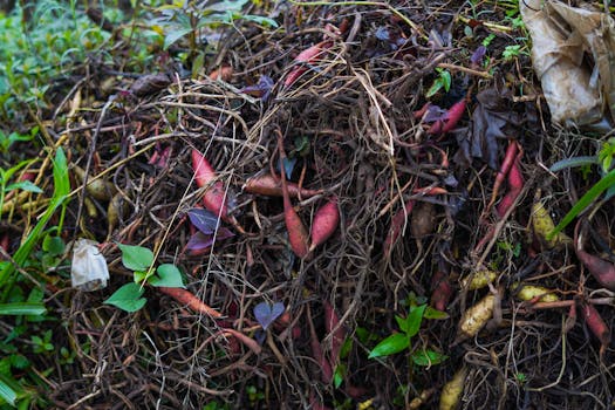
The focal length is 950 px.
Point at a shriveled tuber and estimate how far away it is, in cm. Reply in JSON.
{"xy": [277, 188], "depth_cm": 152.9}
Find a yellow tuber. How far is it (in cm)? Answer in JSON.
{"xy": [476, 318], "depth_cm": 148.7}
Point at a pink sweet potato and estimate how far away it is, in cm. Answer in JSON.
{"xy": [325, 223], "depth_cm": 150.1}
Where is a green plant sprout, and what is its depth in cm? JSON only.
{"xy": [142, 278], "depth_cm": 152.3}
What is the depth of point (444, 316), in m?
1.501
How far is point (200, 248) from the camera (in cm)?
154.1
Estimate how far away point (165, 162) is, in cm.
162.3
